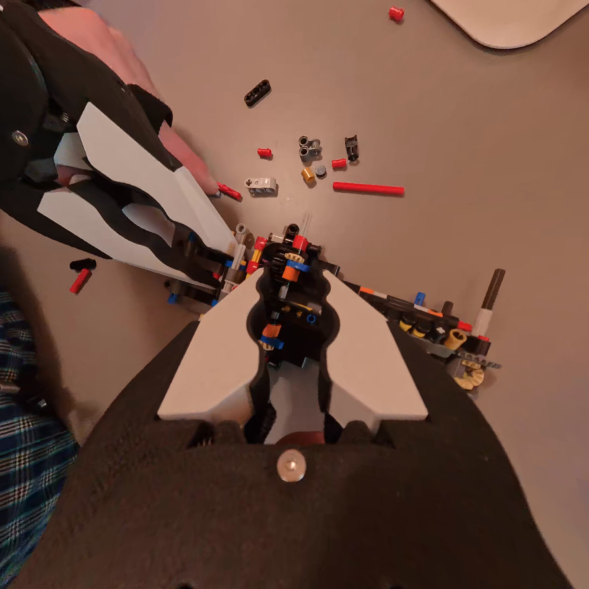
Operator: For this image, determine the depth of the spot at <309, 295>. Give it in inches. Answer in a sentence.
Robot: Along the camera's viewing axis, the spot at <309, 295> is 6.5in out.
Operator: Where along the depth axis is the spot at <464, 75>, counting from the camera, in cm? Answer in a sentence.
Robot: The spot at <464, 75> has a depth from the camera of 16.6cm.
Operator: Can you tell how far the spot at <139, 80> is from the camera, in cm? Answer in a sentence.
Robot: Seen from the camera, the spot at <139, 80> lies at a depth of 15.1cm.
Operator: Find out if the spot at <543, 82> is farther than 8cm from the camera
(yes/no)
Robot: yes
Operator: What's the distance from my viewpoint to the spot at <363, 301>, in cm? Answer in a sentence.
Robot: Relative to the camera, the spot at <363, 301> sits at a depth of 10.5cm.
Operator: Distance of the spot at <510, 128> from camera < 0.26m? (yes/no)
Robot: yes
